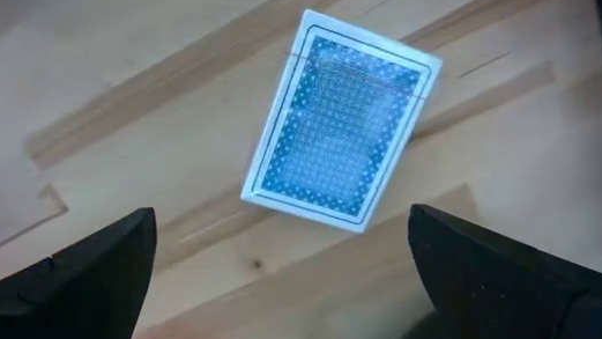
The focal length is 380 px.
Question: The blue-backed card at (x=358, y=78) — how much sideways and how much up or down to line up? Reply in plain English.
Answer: Needs 35 mm right and 33 mm up to point at the blue-backed card.

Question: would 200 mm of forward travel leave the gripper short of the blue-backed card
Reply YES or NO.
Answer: NO

